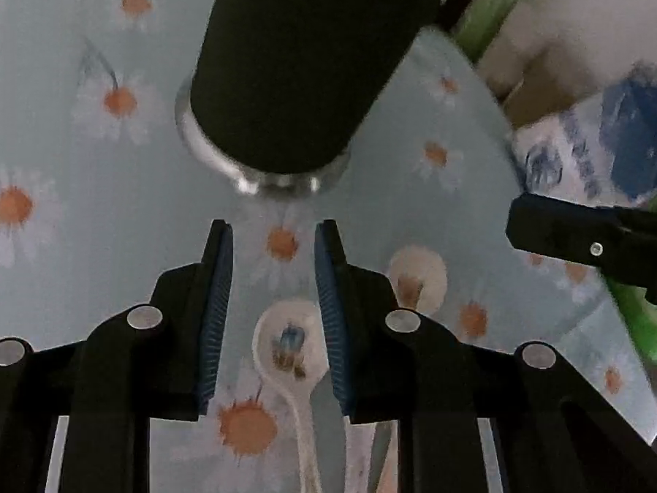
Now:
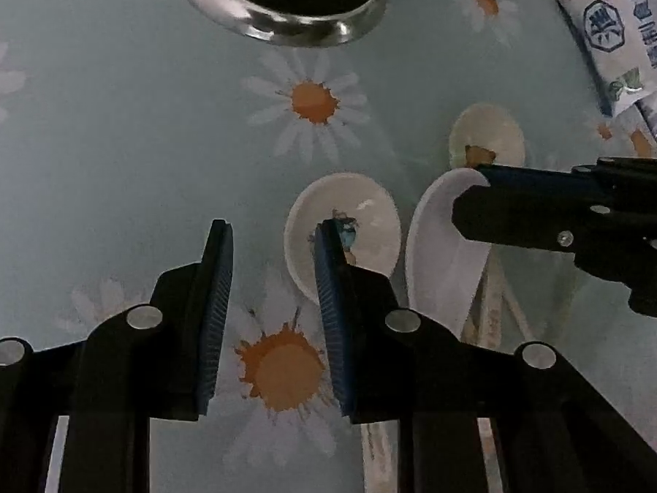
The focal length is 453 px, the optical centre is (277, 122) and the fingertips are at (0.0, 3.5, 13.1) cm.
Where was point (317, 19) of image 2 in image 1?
[290, 176]
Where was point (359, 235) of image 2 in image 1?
[307, 344]
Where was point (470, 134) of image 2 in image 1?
[400, 272]
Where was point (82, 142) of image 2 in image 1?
[113, 263]
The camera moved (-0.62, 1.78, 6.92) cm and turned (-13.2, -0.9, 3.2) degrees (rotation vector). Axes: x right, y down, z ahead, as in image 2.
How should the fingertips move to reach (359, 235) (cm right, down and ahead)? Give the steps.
Same point in image 1: (307, 344)
Lens distortion: significant, but it mostly cancels in the depth
With the camera's turn undone = (307, 344) rotated by (13.2, 0.9, -3.2) degrees = (320, 224)
Shift in x = 320 − 359 = -39 px
Pixels from centre = 320 − 277 = 43 px
Depth = (focal length × move right − pixels from centre × move ahead) / shift = (453 × (-0.62) − 43 × 6.92) / (-39) = (-280.86 − 297.56) / (-39) = -578.42 / (-39) = 14.8 cm
Right of the camera ≈ 2.8 cm
Down from the camera ≈ 3.8 cm
Offset = (right, down, depth) − fingertips = (2.8, 3.8, 14.8) − (0.0, 3.5, 13.1) = (2.8, 0.3, 1.7) cm
Is that point where the fingertips would close? no
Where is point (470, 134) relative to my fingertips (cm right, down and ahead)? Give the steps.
Same point in image 1: (400, 272)
Lens distortion: small
With the camera's turn undone = (400, 272) rotated by (13.2, 0.9, -3.2) degrees = (407, 156)
Shift in x = 407 − 470 = -63 px
Pixels from centre = 407 − 277 = 130 px
Depth = (focal length × move right − pixels from centre × move ahead) / shift = (453 × (-0.62) − 130 × 6.92) / (-63) = (-280.86 − 899.6) / (-63) = -1180.46 / (-63) = 18.7 cm
Right of the camera ≈ 8.5 cm
Down from the camera ≈ 0.5 cm
Offset = (right, down, depth) − fingertips = (8.5, 0.5, 18.7) − (0.0, 3.5, 13.1) = (8.5, -3.0, 5.6) cm
Is that point where the fingertips would close? no
